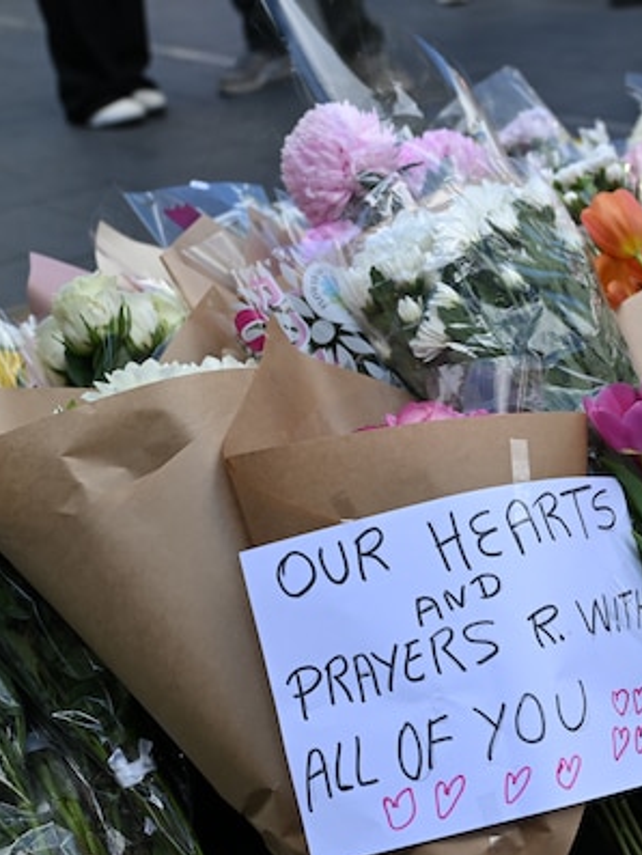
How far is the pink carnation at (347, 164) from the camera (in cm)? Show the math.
Opposite edges: (299, 209), (390, 123)
True size ~ 18.4 cm
Apparent size = sqrt((390 - 299)**2 + (209 - 123)**2) = 125 px
Focal length ~ 1620 px
Distance = focal length * true size / apparent size = 1620 * 18.4 / 125 = 238.5 cm
